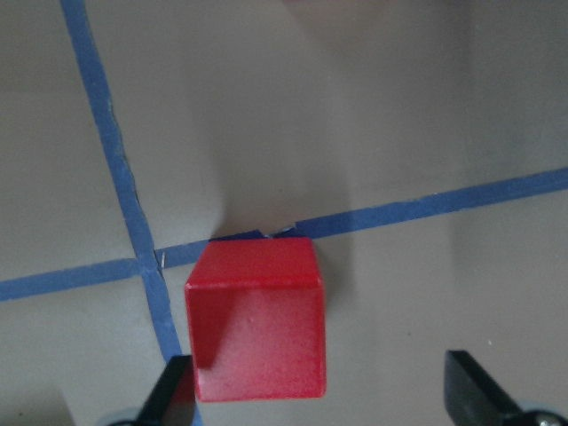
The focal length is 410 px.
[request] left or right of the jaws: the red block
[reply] left
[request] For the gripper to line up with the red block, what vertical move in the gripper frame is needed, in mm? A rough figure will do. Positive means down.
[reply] -19
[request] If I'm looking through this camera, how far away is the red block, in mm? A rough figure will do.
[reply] 148
